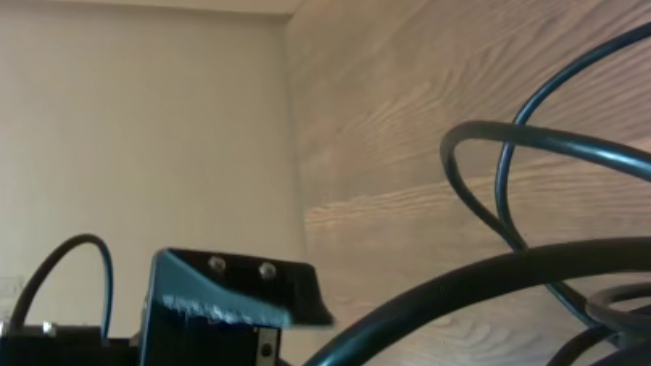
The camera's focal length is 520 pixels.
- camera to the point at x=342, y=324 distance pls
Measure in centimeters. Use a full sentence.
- The point at x=342, y=324 is at a depth of 93.1 centimeters.
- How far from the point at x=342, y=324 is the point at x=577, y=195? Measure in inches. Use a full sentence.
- The 3D distance between the point at x=577, y=195 and the point at x=342, y=324 comes to 21.9 inches.
